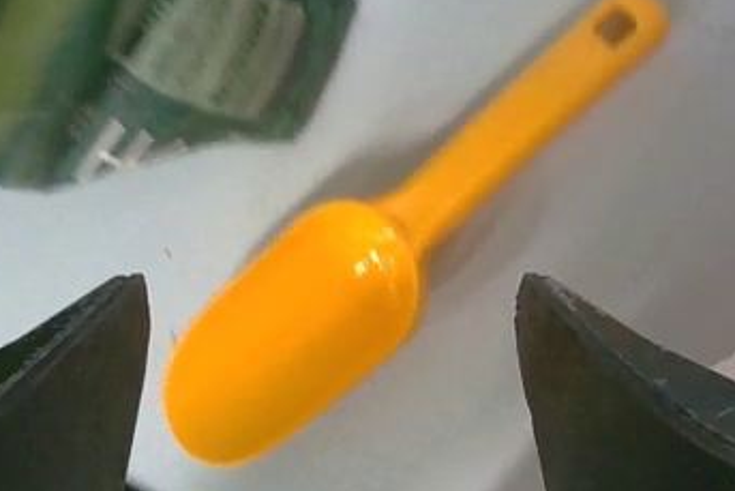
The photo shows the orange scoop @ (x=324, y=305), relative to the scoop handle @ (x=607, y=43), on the left.
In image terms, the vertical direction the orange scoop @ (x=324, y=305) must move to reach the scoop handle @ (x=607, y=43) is up.
